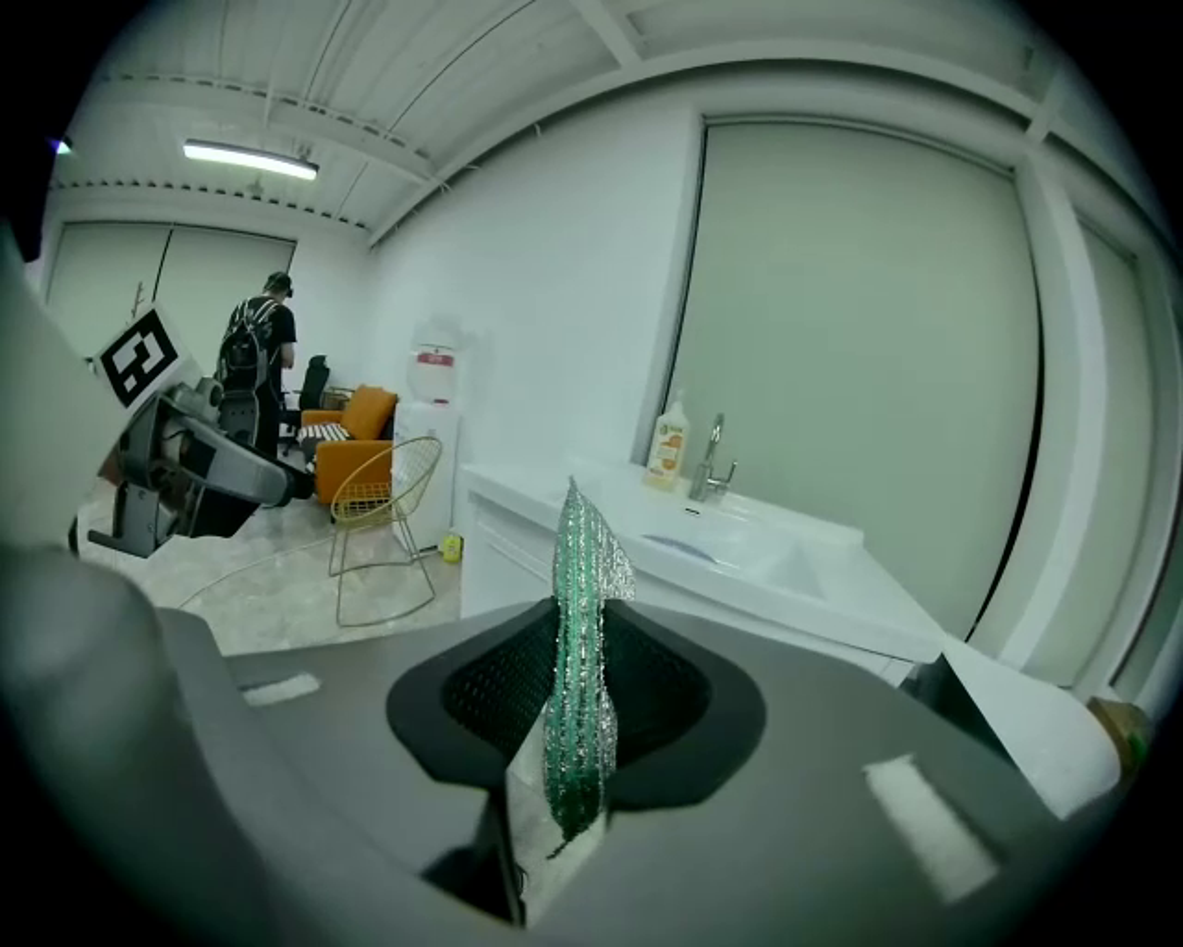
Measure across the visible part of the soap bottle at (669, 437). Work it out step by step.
Actual span ≈ 28.9 cm
Endpoints: (659, 486), (680, 390)
Span in pixels = √((680 − 659)² + (486 − 390)²) = 98 px
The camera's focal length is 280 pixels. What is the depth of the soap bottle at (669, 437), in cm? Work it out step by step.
Depth = focal length × actual span ÷ span in pixels = 280 × 28.9 ÷ 98 = 82.6 cm
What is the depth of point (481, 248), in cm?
132.2
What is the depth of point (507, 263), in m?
1.214
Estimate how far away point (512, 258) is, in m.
1.192
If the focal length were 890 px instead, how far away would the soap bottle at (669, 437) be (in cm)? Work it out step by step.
Depth = focal length × actual span ÷ span in pixels = 890 × 28.9 ÷ 98 = 262.5 cm
